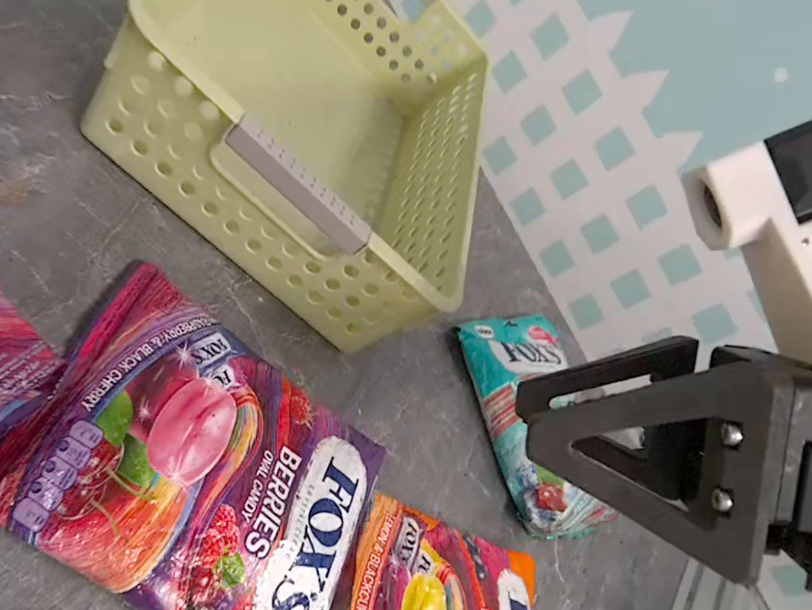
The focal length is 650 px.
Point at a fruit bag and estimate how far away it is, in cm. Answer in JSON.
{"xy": [182, 478], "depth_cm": 26.8}
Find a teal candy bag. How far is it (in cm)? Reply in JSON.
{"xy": [510, 348], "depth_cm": 48.3}
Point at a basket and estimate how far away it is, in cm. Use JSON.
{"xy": [285, 106], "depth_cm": 45.4}
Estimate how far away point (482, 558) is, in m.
0.369
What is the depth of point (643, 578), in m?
0.514
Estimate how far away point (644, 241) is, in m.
0.628
